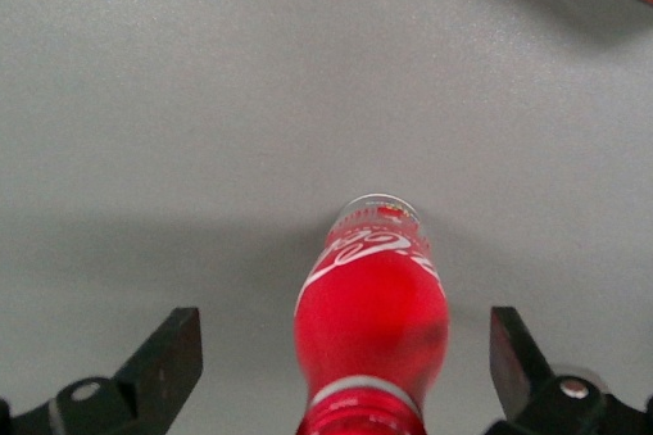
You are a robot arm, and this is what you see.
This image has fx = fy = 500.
fingertip-to-bottle seen at (372,332) distance: 22 mm.
